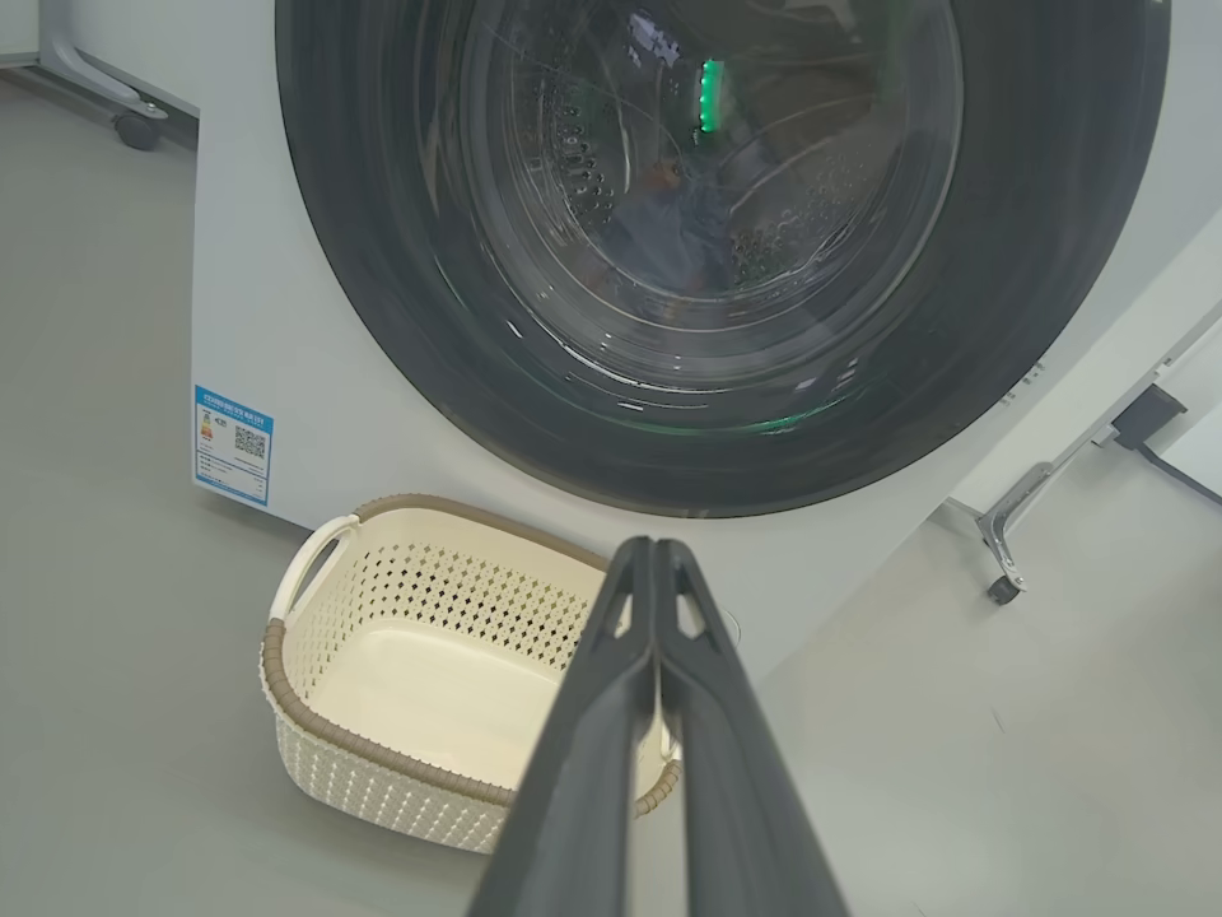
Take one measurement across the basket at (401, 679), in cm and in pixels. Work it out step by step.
True size ≈ 21.2 cm
Edge pixels: (347, 813), (471, 507)
Apparent size = √((471 - 347)² + (813 - 507)²) = 330 px
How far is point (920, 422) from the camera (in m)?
0.383
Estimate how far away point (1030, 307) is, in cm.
33.9
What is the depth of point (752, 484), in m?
0.429
